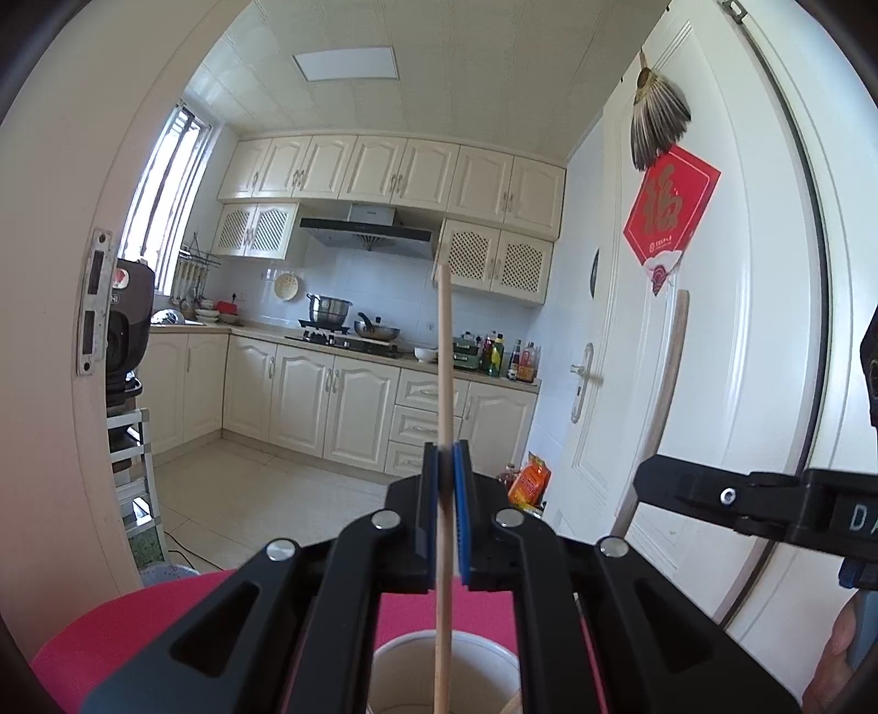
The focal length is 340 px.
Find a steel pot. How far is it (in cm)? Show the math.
Position in the image: (330, 311)
Edges: (309, 307), (347, 315)
Apparent size = √((347 − 309)² + (315 − 307)²) = 39 px
Real size ≈ 26.2 cm
Depth = focal length × real size ÷ apparent size = 340 × 26.2 ÷ 39 = 228.4 cm
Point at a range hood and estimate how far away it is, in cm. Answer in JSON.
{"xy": [370, 229], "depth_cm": 199.6}
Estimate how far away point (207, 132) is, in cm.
162.7
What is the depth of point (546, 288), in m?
2.124
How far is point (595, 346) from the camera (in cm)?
92.5
